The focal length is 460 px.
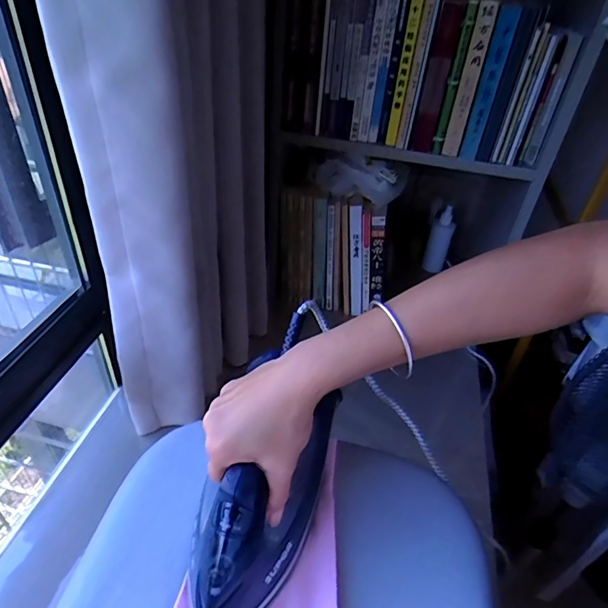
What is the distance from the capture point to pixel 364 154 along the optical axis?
75.4 centimetres

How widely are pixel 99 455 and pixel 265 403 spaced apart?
17.89 inches

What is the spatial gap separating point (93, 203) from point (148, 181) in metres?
0.069

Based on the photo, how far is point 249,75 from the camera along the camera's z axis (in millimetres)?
580

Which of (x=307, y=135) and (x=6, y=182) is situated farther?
(x=307, y=135)

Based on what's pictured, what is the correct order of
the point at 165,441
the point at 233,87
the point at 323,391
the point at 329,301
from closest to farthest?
the point at 323,391, the point at 165,441, the point at 233,87, the point at 329,301

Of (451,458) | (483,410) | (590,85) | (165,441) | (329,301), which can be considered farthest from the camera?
(329,301)

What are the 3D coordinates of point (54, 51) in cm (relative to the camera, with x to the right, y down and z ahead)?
(-21.6, -21.9, 39.6)

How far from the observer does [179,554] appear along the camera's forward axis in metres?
0.386

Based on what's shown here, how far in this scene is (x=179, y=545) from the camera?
38.9 cm

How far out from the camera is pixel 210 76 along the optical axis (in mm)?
506

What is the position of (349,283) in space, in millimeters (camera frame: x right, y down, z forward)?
(89, -40, 906)

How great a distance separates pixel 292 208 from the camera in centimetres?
81.6

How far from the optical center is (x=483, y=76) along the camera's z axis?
2.032 ft

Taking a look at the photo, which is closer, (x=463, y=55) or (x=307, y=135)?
(x=463, y=55)

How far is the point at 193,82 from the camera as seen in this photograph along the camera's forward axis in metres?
0.483

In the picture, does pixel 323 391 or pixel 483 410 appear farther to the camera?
pixel 483 410

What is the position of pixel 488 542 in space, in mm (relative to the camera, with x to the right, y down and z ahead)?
(242, 312, 599)

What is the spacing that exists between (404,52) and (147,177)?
16.25 inches

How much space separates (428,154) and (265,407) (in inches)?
20.39

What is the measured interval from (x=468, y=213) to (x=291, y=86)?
1.722 ft

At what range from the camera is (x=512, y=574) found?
100.8 centimetres

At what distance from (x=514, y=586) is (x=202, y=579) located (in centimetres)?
95.5
